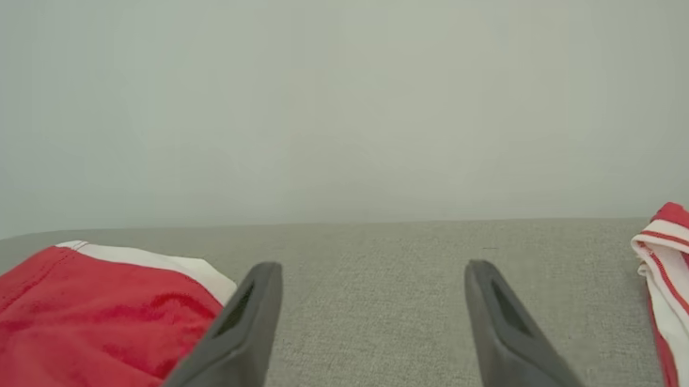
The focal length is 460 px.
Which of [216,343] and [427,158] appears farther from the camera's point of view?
[427,158]

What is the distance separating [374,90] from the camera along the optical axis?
507mm

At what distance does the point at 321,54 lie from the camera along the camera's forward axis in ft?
1.666

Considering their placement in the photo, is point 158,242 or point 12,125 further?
point 12,125

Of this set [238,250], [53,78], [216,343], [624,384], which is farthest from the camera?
[53,78]

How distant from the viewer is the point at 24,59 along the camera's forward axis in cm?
64.5

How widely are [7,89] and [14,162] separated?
5.03 inches

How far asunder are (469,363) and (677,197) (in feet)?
1.194

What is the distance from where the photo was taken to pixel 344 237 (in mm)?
403

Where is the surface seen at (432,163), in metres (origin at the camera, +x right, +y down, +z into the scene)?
(0.101, -0.034, 0.525)

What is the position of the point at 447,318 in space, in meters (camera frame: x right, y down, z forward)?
(0.063, 0.076, 0.274)

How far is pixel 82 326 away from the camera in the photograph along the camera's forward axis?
0.869 feet

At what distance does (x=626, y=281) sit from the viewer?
0.271m

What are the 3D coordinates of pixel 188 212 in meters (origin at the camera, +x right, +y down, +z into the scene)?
(-0.221, 0.028, 0.679)

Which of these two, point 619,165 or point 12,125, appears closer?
point 619,165

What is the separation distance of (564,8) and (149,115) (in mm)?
498

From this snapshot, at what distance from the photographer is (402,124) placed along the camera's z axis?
1.691 feet

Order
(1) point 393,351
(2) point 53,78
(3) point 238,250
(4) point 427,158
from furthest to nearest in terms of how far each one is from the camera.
(2) point 53,78, (4) point 427,158, (3) point 238,250, (1) point 393,351

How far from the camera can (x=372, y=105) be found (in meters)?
0.516

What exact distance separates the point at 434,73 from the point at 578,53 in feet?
0.454

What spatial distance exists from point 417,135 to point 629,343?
0.329 m

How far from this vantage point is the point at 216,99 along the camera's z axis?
0.576 metres

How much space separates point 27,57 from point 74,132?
108 millimetres
